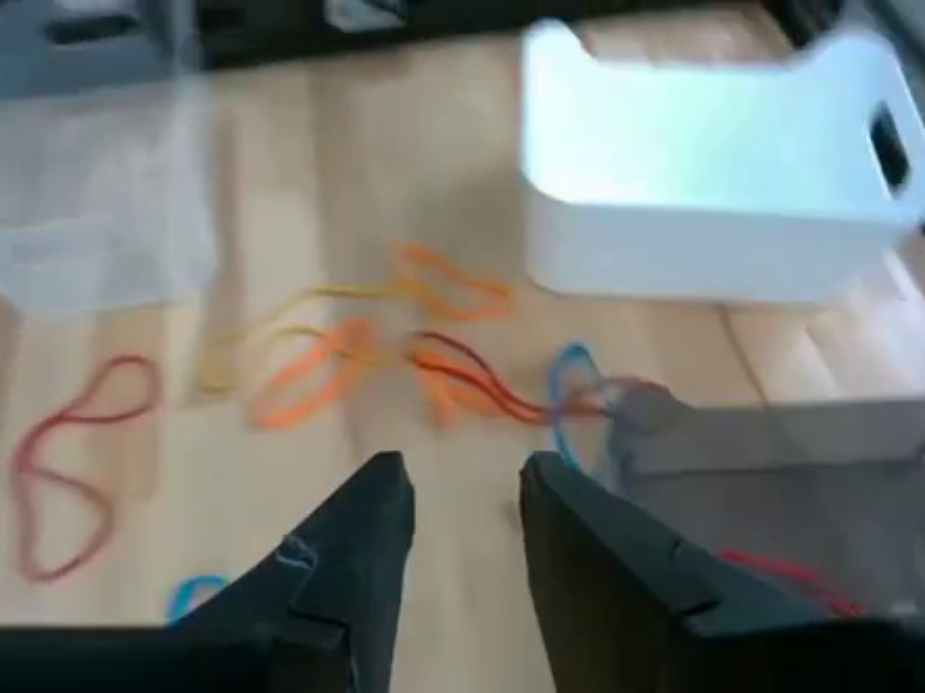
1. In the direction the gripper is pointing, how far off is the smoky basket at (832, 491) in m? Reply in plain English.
Counting only the direction the gripper points, the smoky basket at (832, 491) is ahead of the jaw tips by 0.184 m.
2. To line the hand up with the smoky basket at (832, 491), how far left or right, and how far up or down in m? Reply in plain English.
The lateral and vertical move bringing the gripper in line with the smoky basket at (832, 491) is 0.189 m right and 0.111 m down.
